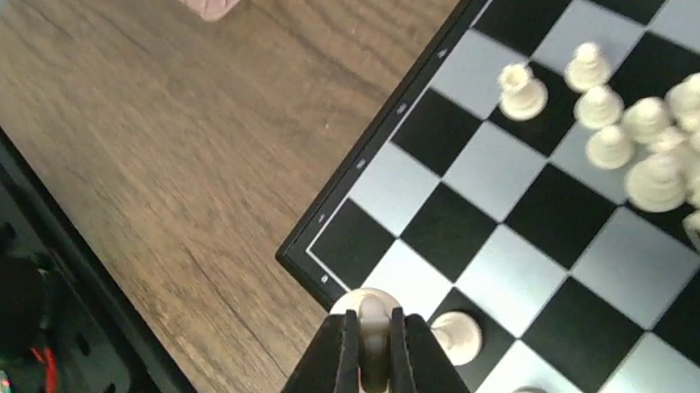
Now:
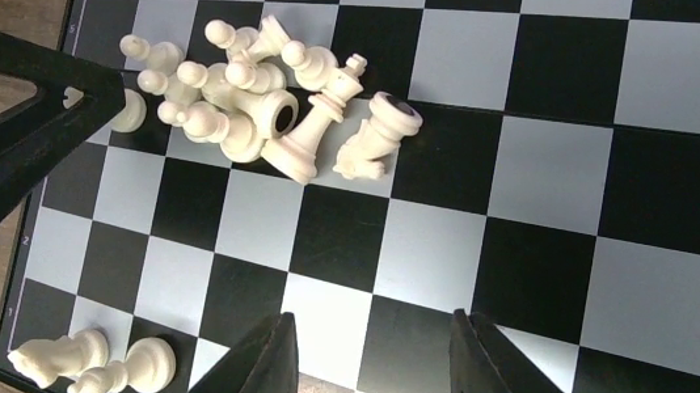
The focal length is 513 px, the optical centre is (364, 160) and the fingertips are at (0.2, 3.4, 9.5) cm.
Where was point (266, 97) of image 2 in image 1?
out of view
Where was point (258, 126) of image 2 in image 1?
[696, 193]
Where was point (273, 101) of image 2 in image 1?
out of view
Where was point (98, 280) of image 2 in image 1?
[426, 237]
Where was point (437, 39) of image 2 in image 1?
out of view
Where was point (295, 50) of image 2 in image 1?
out of view
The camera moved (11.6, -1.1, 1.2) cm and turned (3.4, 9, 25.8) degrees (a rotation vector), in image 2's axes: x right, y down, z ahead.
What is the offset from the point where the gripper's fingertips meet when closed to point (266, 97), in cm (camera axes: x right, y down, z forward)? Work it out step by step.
Match in image 1: out of view, so can't triangulate
Estimated depth ≈ 17.2 cm
Right of the camera = (x − centre x) × depth ÷ focal length = (266 − 364) × 17.2 ÷ 513 = -3.3 cm
Down from the camera = (y − centre y) × depth ÷ focal length = (97 − 160) × 17.2 ÷ 513 = -2.1 cm
Offset = (right, down, depth) − fingertips = (-3.3, -2.1, 17.2) − (0.2, 3.4, 9.5) = (-3.5, -5.5, 7.7) cm
Between the fingers? no
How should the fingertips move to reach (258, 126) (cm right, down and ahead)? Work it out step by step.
Match in image 1: (696, 193)
Lens distortion: small
Corrected for the turn = (696, 193) rotated by (-3.4, -9, -25.8) degrees = (583, 100)
Parallax in x = 583 − 258 = 325 px
Pixels from centre = 583 − 364 = 219 px
Depth = (focal length × move right − pixels from centre × move ahead) ÷ parallax = (513 × 11.6 − 219 × 1.2) ÷ 325 = (5950.8 − 262.8) ÷ 325 = 5688 ÷ 325 = 17.5 cm
Right of the camera = (x − centre x) × depth ÷ focal length = (258 − 364) × 17.5 ÷ 513 = -3.6 cm
Down from the camera = (y − centre y) × depth ÷ focal length = (126 − 160) × 17.5 ÷ 513 = -1.2 cm
Offset = (right, down, depth) − fingertips = (-3.6, -1.2, 17.5) − (0.2, 3.4, 9.5) = (-3.8, -4.6, 8.0) cm
Between the fingers? no
